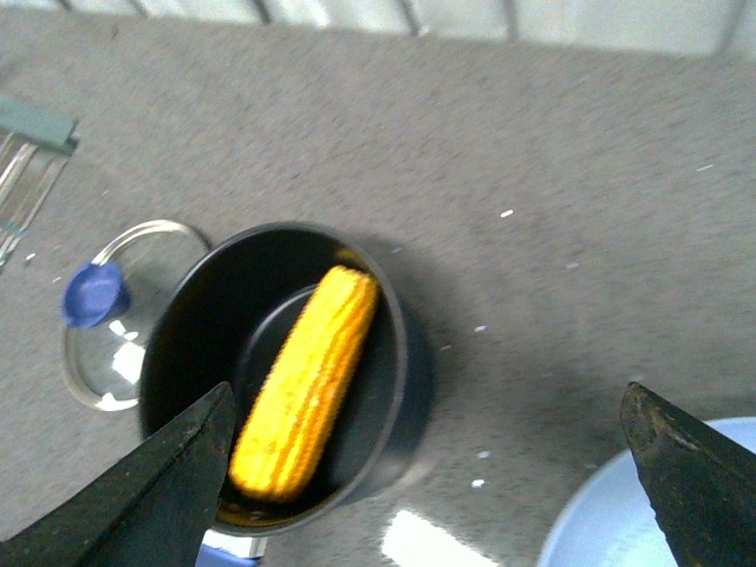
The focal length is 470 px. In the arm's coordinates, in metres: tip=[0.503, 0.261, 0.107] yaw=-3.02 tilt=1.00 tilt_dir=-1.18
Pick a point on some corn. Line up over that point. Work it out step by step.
Corn: pixel (292, 418)
Spot straight below the gripper: (524, 463)
Error right in the image ≈ -0.128 m
Error up in the image ≈ 0.024 m
Image right, in the arm's axes = (cos(yaw), sin(yaw)) = (cos(-3.02), sin(-3.02)) = (-0.993, -0.121)
Image up, in the arm's axes = (-sin(yaw), cos(yaw)) = (0.121, -0.993)
Move = error right · image right + error up · image up = -0.128 · (-0.993, -0.121) + 0.024 · (0.121, -0.993) = (0.130, -0.008) m
Goal = tip + move = (0.503, 0.261) + (0.130, -0.008) = (0.633, 0.253) m
Length of the move = √(0.130² + (-0.008)²) = 0.130 m
Lined up to begin with (within 0.02 m)? 0.130 ≥ 0.02, so no
